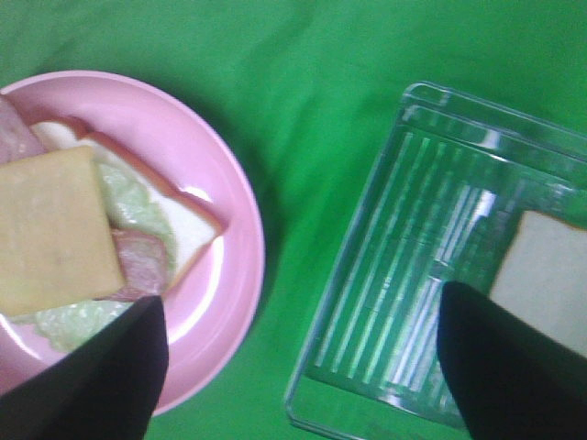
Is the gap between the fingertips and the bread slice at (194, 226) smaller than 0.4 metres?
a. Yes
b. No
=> a
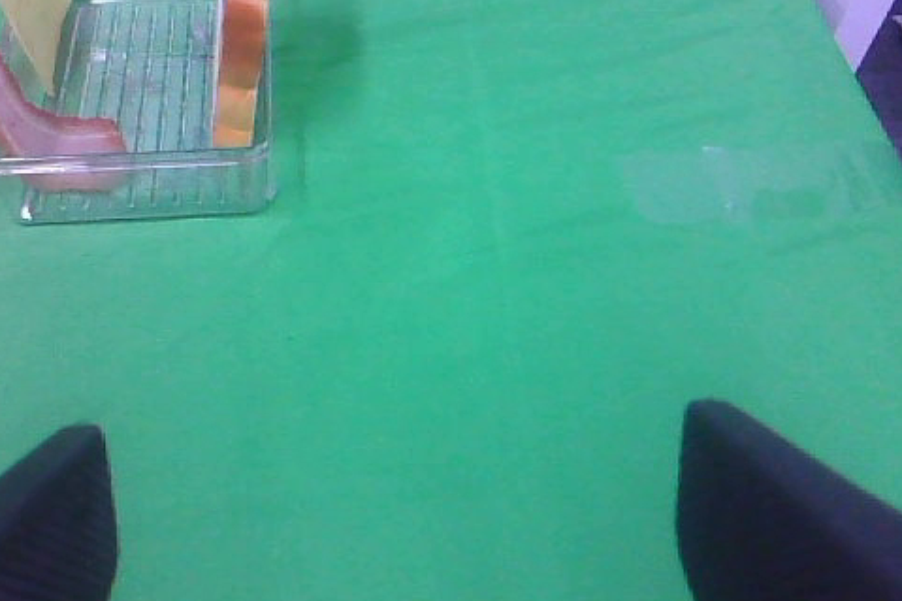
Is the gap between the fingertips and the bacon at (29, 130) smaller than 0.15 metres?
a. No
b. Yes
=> a
